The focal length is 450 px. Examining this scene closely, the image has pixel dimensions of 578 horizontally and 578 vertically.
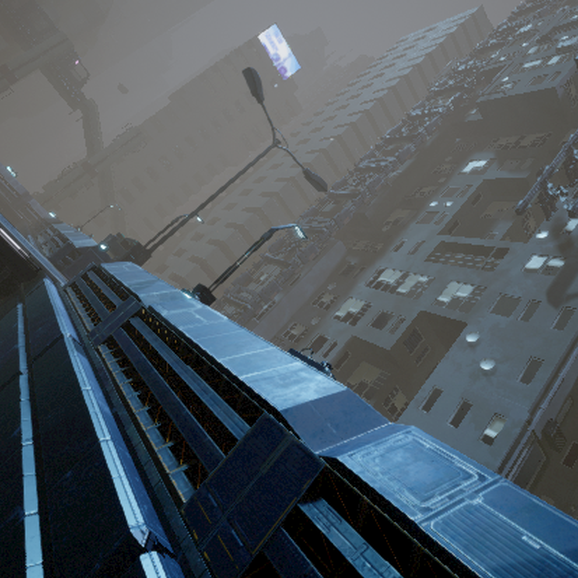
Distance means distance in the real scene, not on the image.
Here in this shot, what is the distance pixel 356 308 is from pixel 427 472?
25.1 m

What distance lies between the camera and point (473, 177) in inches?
1256

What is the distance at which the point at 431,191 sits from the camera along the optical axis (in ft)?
112

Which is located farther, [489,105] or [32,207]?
[32,207]

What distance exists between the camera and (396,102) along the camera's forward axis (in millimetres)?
59999

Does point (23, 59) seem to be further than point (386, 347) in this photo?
Yes

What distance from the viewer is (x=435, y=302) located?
82.8 ft

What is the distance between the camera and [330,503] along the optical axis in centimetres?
387

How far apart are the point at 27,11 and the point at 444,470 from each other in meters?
67.3

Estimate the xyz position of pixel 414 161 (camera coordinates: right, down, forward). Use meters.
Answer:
(10.23, -10.45, 35.44)

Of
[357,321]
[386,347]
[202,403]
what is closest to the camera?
[202,403]

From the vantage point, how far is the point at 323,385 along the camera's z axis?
5.31 meters

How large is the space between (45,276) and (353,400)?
13159 mm

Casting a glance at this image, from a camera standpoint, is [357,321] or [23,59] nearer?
[357,321]

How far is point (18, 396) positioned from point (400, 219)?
97.7 feet

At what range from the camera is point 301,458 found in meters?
4.05

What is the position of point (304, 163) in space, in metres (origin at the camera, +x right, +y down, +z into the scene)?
(2.00, -16.27, 55.54)

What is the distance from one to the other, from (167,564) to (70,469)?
6.47 ft

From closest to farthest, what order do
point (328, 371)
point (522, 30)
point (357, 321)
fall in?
point (328, 371), point (357, 321), point (522, 30)

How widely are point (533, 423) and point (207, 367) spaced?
53.4 feet

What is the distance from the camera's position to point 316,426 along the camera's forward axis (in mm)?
4730

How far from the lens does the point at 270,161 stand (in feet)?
212

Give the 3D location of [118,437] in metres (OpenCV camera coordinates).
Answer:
(-2.04, 1.73, 5.61)
